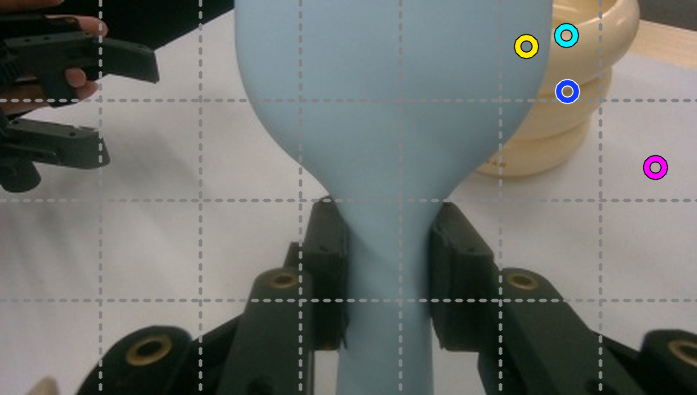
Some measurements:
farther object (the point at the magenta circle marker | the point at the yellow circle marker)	the point at the magenta circle marker
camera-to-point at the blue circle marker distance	186 millimeters
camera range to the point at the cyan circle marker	166 millimeters
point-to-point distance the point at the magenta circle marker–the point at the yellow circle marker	223 millimeters
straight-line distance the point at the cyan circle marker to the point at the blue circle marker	32 millimeters
